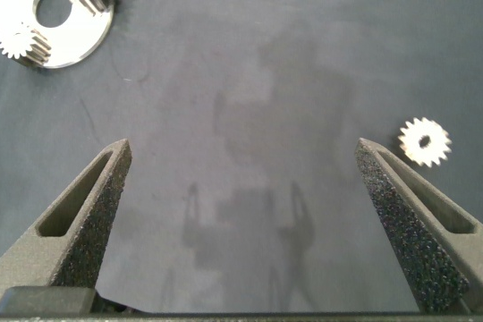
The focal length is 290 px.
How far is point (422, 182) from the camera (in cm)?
9.4
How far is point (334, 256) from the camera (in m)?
0.284
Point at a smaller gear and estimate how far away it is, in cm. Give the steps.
Position in the image: (425, 139)
Edge pixels: (406, 125), (443, 158)
Span in the image = √((443 − 406)² + (158 − 125)²) = 50 px
Physical span ≈ 4.6 cm
Distance = focal length × physical span ÷ span in the image = 290 × 4.6 ÷ 50 = 26.7 cm
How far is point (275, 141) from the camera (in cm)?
29.8
